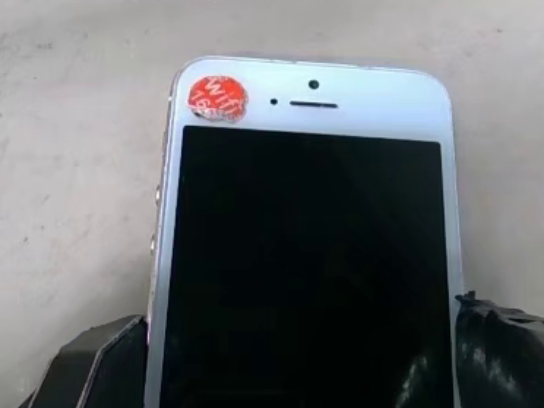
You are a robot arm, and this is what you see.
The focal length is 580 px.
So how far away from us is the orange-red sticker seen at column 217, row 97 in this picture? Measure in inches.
4.4 in
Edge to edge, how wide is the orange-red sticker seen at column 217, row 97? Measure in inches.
0.4 in
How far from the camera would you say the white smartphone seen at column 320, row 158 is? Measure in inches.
4.4 in
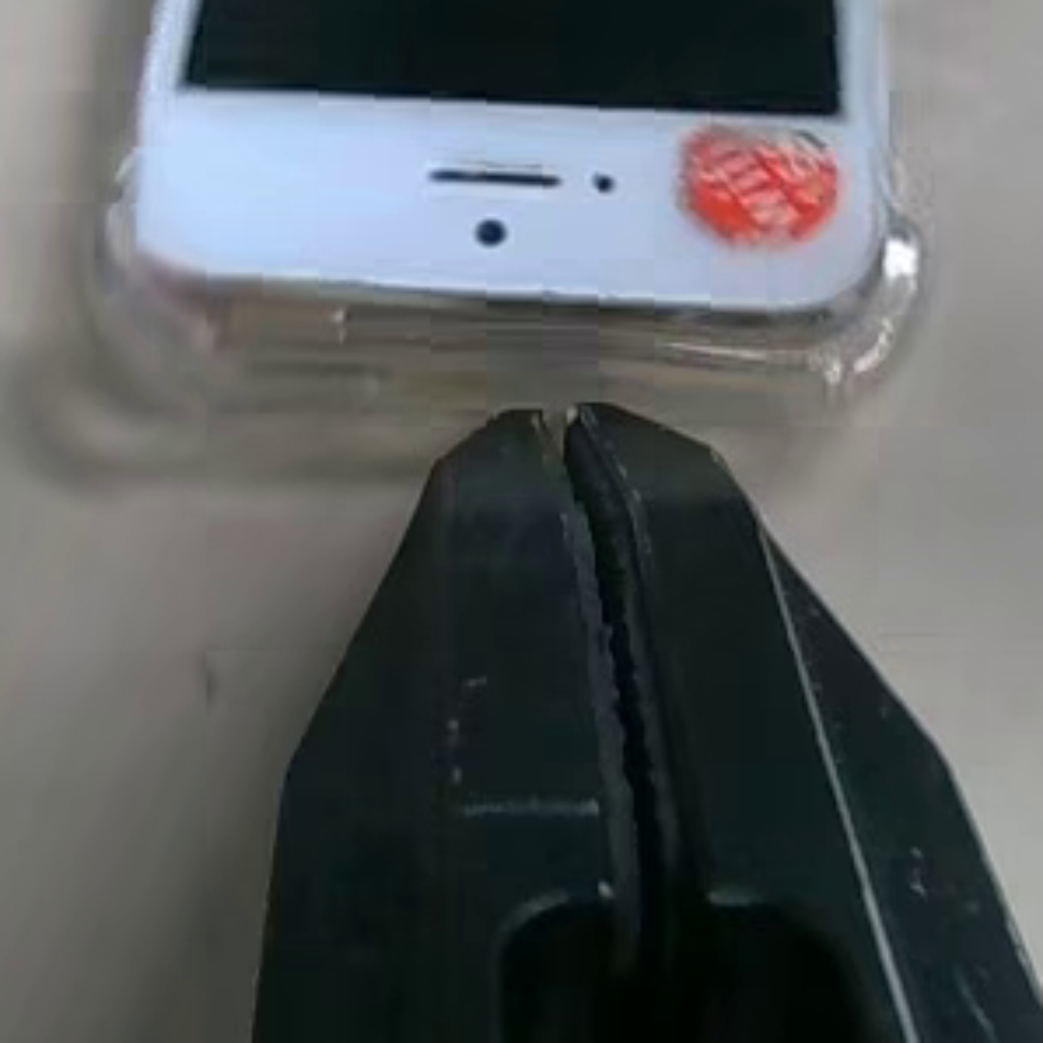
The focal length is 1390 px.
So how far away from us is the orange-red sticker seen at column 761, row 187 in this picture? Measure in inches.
4.1 in
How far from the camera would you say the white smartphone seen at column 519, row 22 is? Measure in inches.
4.4 in
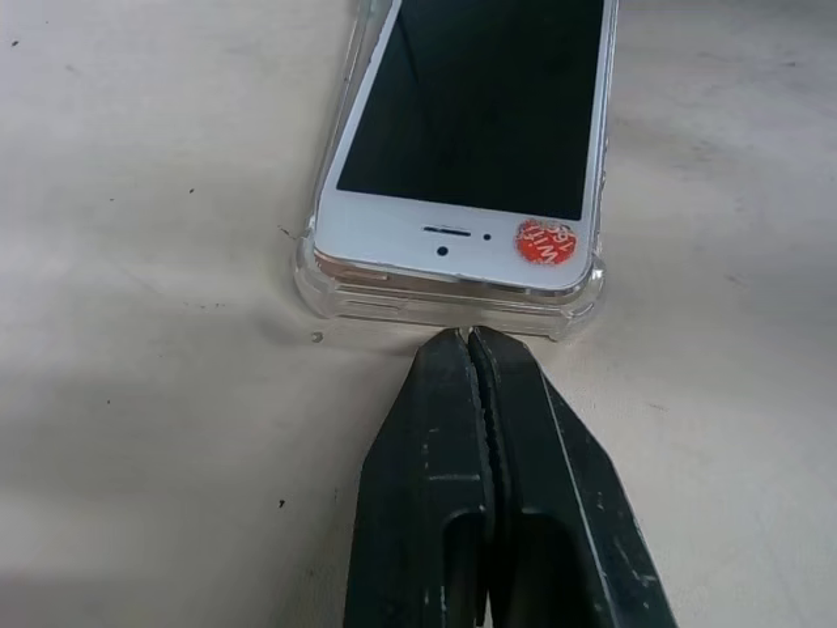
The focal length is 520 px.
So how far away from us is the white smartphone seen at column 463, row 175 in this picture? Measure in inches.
4.3 in
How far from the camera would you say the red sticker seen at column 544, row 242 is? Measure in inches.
4.0 in
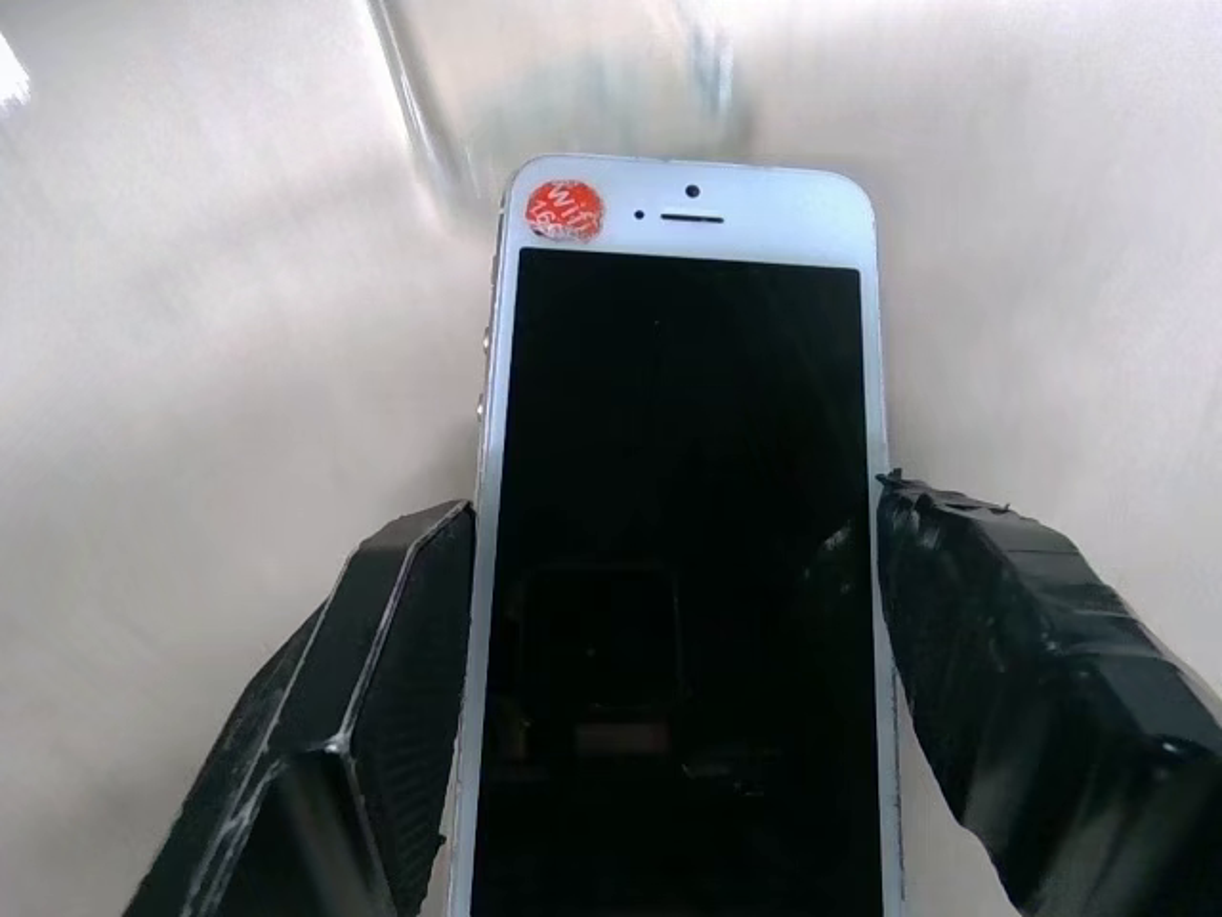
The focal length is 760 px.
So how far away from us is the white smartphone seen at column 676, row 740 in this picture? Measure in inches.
3.6 in
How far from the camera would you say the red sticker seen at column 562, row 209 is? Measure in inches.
4.4 in
